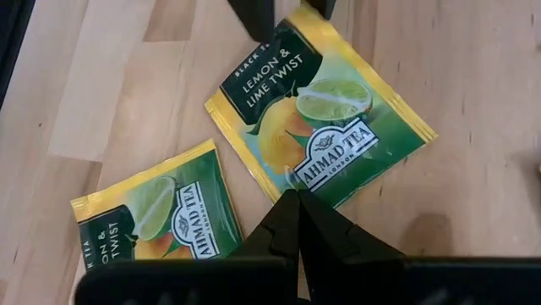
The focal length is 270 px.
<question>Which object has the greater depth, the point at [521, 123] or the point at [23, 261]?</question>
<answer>point at [23, 261]</answer>
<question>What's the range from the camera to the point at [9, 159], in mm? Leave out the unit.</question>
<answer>144</answer>
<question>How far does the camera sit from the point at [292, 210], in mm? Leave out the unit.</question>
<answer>84</answer>
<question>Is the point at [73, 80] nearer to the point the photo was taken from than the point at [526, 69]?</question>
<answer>no</answer>
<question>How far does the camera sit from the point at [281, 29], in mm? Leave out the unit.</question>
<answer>112</answer>
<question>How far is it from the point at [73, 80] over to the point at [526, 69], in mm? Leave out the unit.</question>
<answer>198</answer>
